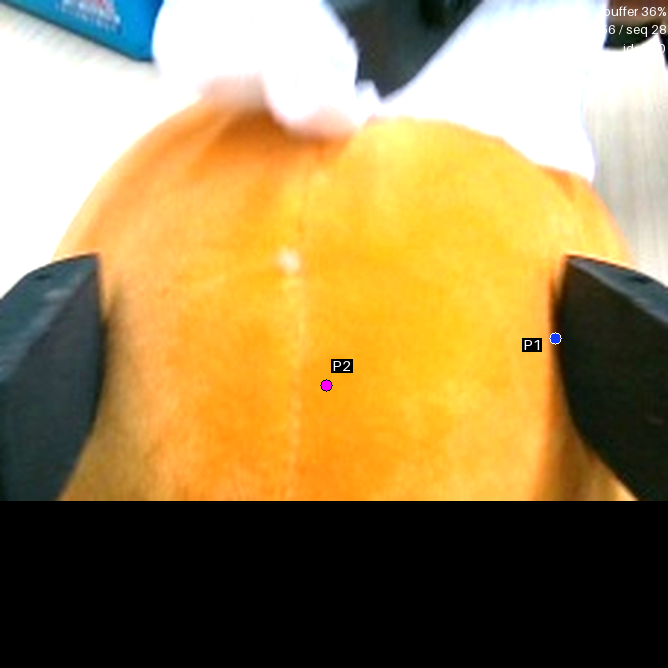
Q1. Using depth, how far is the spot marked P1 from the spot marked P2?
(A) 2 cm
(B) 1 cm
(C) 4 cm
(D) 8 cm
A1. C

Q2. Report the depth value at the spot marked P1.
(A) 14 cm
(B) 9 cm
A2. B

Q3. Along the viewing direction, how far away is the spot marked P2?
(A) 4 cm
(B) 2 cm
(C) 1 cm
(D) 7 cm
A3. D

